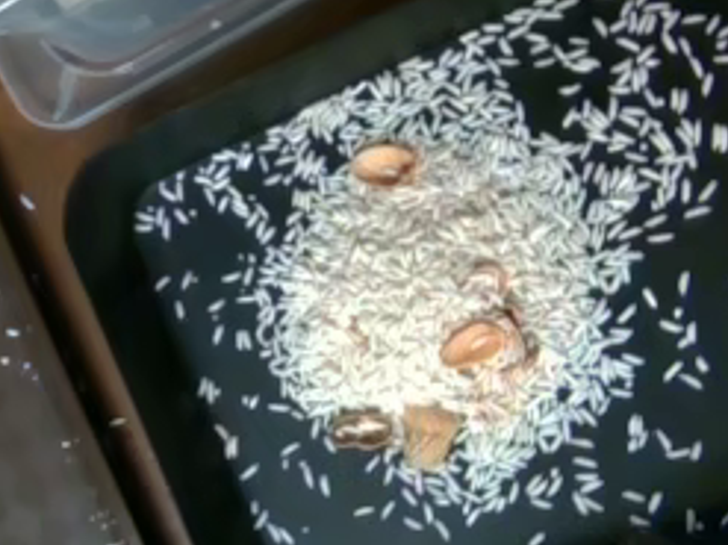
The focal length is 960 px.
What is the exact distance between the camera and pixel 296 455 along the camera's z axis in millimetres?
310

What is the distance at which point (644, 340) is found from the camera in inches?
12.01

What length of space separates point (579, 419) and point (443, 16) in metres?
0.13

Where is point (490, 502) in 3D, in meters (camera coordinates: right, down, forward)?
(0.036, 0.070, 0.308)

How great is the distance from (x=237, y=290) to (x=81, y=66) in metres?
0.09

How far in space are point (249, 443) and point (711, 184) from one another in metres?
0.16

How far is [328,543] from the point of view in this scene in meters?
0.31

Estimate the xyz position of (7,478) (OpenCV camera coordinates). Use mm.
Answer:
(-123, 73, 317)

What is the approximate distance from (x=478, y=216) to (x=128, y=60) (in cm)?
12.3

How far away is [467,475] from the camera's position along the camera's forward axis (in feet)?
1.01

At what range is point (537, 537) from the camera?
30.8 centimetres

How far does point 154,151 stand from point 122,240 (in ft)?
0.10

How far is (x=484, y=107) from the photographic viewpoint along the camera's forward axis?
12.09 inches

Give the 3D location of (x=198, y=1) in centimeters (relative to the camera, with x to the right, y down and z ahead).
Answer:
(-5.3, -8.8, 30.6)

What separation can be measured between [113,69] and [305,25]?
0.07 meters

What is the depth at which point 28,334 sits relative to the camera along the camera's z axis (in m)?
0.32

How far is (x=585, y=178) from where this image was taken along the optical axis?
305 mm

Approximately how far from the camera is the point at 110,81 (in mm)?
312
